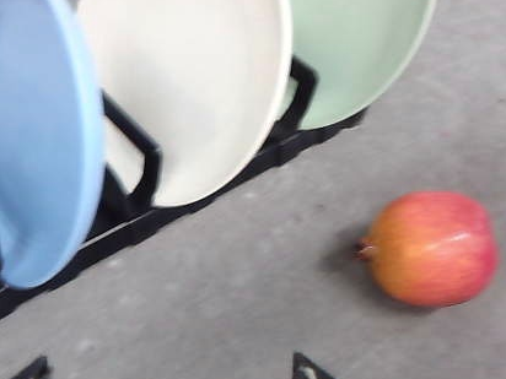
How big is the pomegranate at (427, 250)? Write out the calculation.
True size ≈ 7.6 cm
Opposite edges: (427, 191), (427, 306)
Size in the image = 306 - 191 = 115 px
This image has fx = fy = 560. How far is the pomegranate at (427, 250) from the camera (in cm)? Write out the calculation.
Depth = focal length · true size / size in the image = 560 · 7.6 / 115 = 37.0 cm
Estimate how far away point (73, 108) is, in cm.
29.9
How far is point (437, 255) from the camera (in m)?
0.354
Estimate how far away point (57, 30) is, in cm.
27.0
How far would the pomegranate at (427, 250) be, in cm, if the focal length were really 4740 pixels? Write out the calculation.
Depth = focal length · true size / size in the image = 4740 · 7.6 / 115 = 313.3 cm
